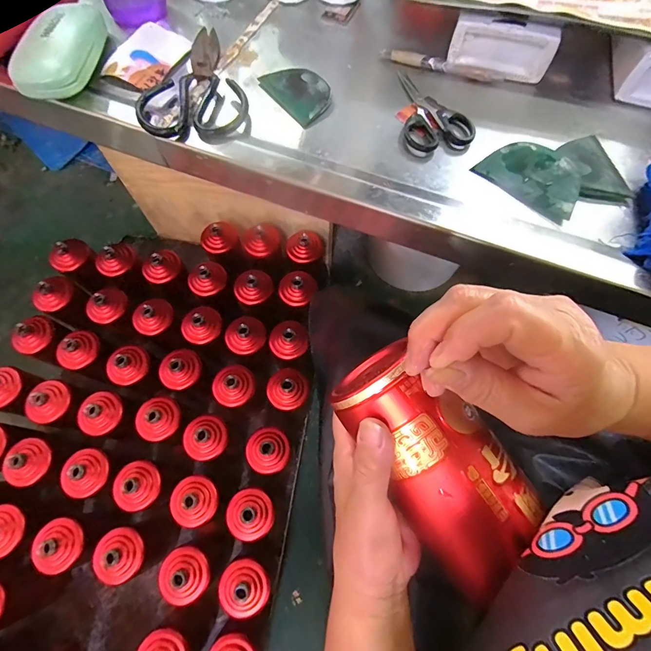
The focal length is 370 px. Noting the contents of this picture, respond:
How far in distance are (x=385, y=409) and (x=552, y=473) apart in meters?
0.16

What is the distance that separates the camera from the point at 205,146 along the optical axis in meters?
0.36

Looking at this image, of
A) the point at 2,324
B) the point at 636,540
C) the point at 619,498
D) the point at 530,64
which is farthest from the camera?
the point at 2,324

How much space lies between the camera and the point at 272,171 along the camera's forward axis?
352mm

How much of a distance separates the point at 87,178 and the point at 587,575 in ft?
4.86

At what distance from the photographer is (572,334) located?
6.06 inches

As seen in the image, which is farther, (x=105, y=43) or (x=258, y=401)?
(x=258, y=401)

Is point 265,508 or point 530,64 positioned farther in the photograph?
point 265,508

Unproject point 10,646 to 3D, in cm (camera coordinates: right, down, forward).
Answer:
(-54.4, 55.4, 63.7)

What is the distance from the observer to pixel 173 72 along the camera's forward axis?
0.40 metres

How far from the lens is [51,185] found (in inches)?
47.31

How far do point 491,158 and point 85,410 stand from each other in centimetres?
73.1

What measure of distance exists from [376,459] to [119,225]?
3.792 ft

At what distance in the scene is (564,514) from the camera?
0.21 metres

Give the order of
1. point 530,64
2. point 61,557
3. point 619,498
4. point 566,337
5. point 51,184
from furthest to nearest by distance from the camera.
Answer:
point 51,184, point 61,557, point 530,64, point 619,498, point 566,337

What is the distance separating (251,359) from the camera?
2.825 feet

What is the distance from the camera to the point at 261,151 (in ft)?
1.19

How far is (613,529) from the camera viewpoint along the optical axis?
19.2 cm

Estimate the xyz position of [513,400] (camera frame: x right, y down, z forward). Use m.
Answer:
(0.089, 0.035, 0.175)

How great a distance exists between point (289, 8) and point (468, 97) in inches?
10.24

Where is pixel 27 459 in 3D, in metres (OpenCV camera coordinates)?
(-0.527, 0.236, 0.651)

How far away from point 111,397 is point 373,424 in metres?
0.65
